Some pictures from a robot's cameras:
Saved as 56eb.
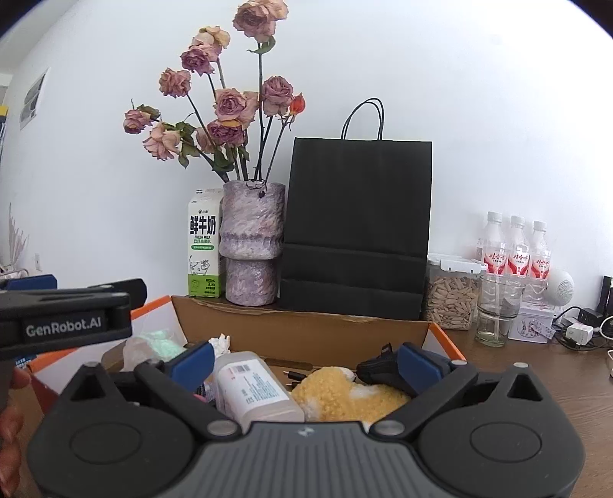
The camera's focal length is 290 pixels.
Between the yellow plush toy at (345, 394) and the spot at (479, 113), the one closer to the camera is the yellow plush toy at (345, 394).
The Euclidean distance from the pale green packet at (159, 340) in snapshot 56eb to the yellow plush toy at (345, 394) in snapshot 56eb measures 15 cm.
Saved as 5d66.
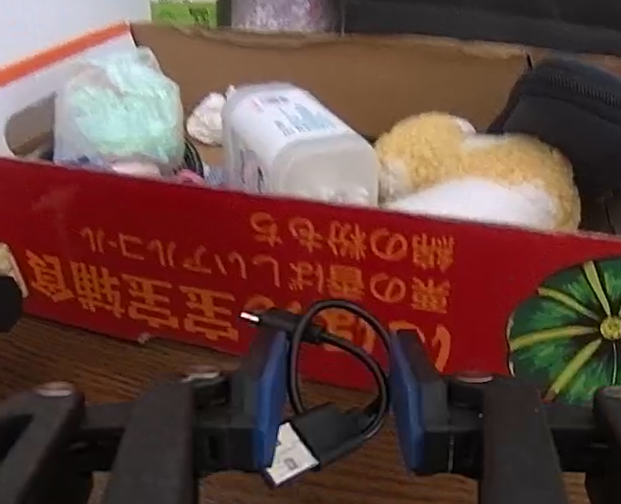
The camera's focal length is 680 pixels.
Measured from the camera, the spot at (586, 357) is 19 cm away.
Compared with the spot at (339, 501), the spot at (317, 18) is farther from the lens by 44 cm.
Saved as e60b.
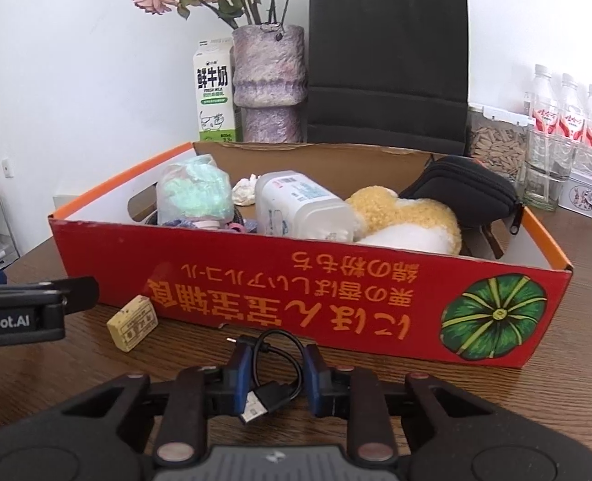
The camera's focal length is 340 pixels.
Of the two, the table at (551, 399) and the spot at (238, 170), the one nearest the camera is the table at (551, 399).
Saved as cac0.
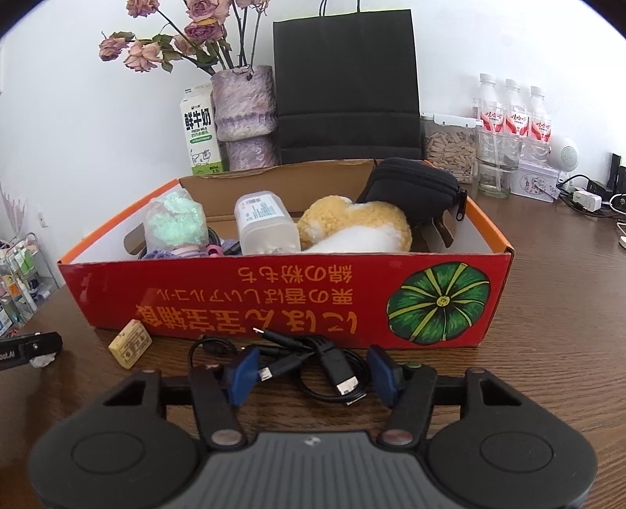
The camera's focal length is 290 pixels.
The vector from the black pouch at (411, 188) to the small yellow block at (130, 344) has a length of 23 cm.
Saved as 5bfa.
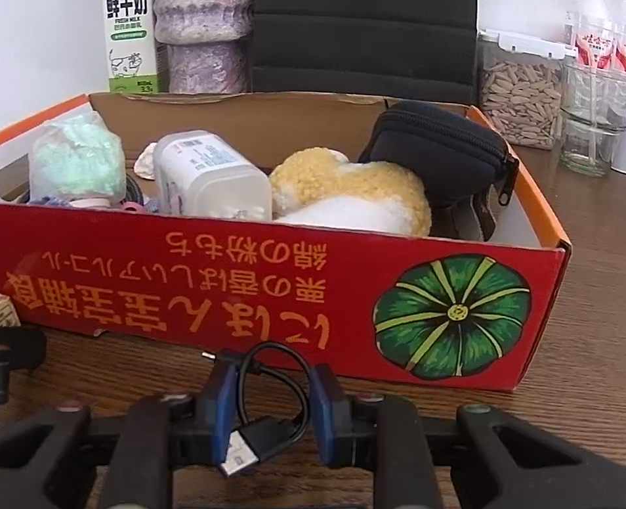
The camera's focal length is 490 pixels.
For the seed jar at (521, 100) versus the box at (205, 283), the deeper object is the seed jar.
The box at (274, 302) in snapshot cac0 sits 16 cm from the camera.
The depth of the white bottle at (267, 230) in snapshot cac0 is 19 cm.
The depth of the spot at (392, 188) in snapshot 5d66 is 29 cm.
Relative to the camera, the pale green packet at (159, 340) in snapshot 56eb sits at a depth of 20 cm.
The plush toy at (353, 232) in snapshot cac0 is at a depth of 20 cm.
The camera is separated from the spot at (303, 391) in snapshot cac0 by 15 cm.
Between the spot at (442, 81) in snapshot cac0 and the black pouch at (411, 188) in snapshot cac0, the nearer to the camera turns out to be the black pouch at (411, 188) in snapshot cac0.
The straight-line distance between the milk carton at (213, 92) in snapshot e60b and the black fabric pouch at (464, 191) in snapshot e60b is 52 cm.
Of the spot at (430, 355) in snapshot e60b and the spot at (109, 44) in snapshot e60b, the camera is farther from the spot at (109, 44) in snapshot e60b.
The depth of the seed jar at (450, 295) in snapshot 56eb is 45 cm.
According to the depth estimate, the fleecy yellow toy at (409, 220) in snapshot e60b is 22 cm from the camera.
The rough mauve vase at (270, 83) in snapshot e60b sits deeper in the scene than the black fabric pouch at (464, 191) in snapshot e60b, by 31 cm.
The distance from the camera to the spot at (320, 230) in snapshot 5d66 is 19 cm.
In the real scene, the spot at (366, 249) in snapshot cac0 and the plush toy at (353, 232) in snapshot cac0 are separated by 2 cm, point to point.
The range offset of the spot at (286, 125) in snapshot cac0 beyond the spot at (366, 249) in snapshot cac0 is 29 cm.
